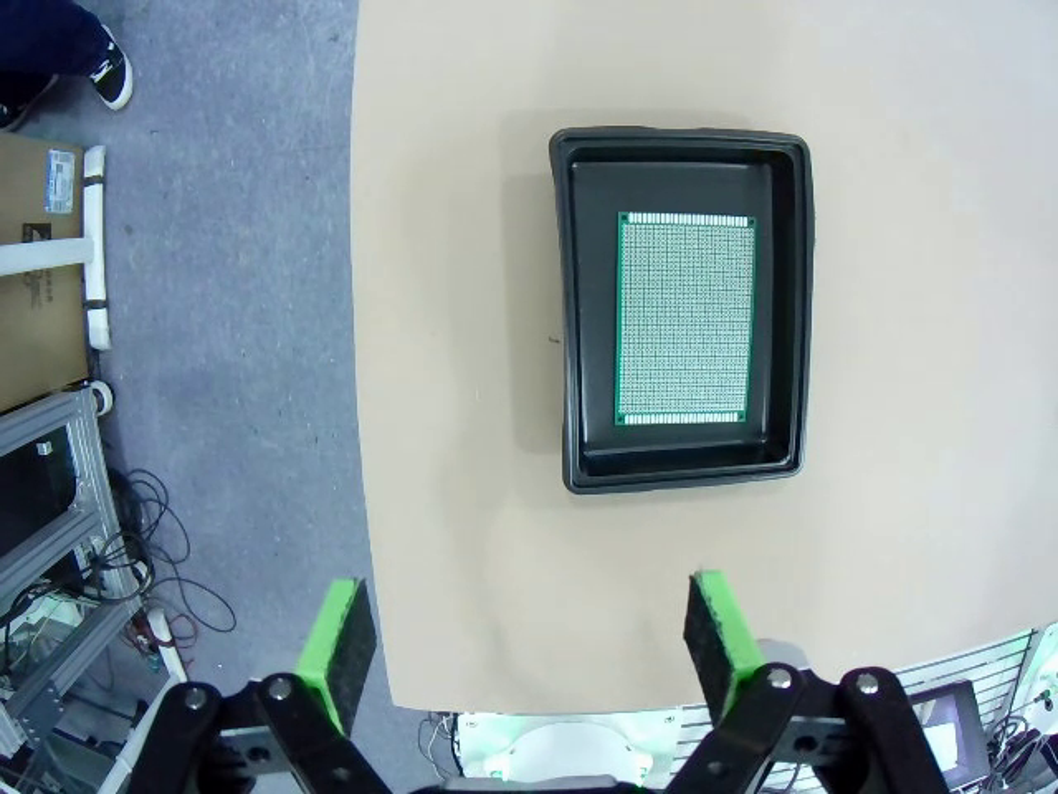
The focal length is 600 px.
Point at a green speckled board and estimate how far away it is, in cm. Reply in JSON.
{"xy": [686, 320], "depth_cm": 32.4}
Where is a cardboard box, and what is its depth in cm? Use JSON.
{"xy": [42, 339], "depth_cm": 101.8}
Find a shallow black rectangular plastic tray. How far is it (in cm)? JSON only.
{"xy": [569, 330], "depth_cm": 29.2}
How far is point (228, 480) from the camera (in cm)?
130.8
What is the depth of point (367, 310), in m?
0.321
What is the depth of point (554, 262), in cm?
31.7
